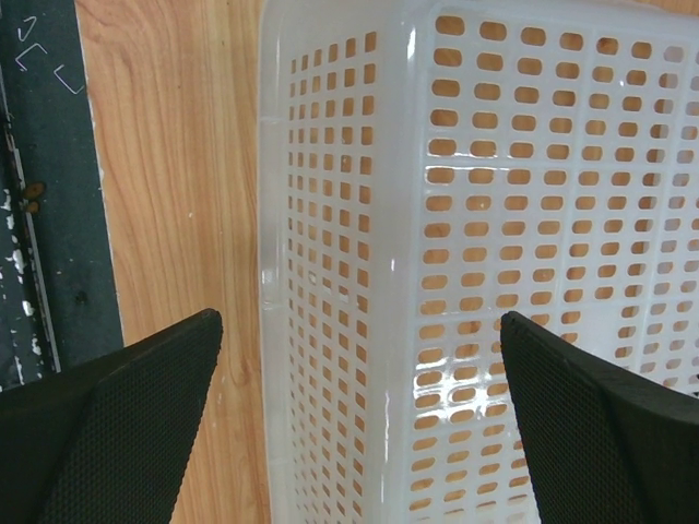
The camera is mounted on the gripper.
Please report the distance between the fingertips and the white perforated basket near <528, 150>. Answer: Approx. 3.4 in
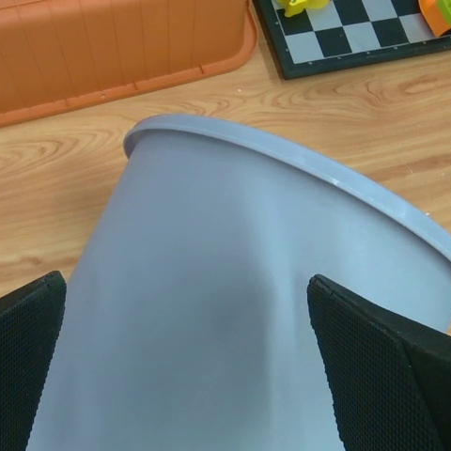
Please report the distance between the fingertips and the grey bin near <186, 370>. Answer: Approx. 1.7 in
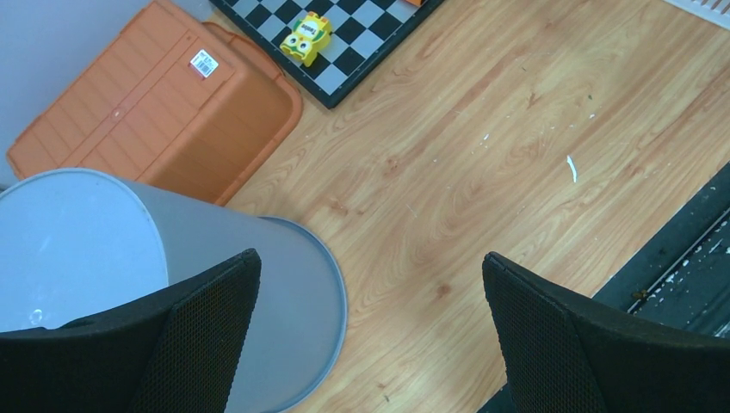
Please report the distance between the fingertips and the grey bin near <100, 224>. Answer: Approx. 7.5 in
